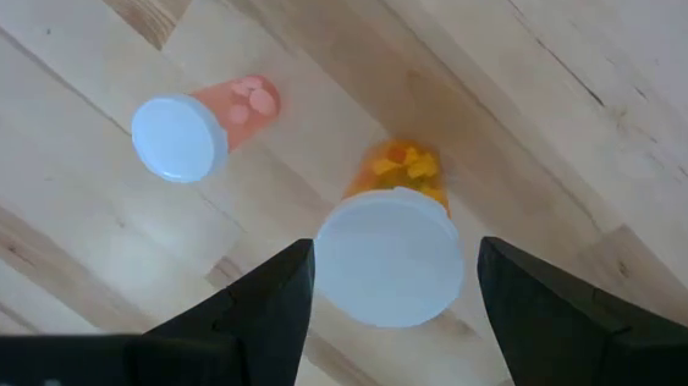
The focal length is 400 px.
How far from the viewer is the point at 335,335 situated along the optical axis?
22.1 cm

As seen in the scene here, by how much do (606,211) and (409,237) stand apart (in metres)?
0.106

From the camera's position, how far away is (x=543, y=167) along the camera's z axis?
0.159 meters

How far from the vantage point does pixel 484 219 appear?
0.174 m

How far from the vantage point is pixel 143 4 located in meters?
0.161

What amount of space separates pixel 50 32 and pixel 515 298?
8.24 inches

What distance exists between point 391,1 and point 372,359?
182 millimetres

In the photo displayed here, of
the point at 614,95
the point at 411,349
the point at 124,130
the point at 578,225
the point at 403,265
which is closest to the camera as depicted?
the point at 403,265

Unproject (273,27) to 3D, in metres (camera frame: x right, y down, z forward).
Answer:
(-0.028, -0.065, 0.156)

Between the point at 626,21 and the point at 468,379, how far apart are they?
18.5 cm

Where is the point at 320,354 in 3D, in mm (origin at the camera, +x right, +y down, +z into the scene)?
(-13, 93, 229)

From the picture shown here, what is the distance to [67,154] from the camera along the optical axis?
7.92 inches

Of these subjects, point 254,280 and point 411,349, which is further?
point 411,349

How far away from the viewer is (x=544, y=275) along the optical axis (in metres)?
0.079

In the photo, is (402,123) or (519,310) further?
(402,123)

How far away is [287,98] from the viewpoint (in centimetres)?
16.7

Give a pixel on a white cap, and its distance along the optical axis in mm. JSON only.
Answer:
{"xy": [386, 257], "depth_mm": 114}

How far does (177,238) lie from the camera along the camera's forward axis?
8.34 inches
